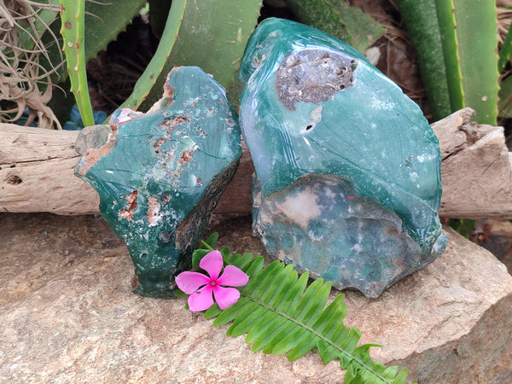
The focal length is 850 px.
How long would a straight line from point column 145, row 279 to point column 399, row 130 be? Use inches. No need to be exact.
Estimated: 7 in.

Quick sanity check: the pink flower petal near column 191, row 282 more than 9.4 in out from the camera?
Yes

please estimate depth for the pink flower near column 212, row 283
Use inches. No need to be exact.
Depth: 21 in.

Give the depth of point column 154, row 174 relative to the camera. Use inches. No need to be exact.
Point column 154, row 174 sits about 20 in away.

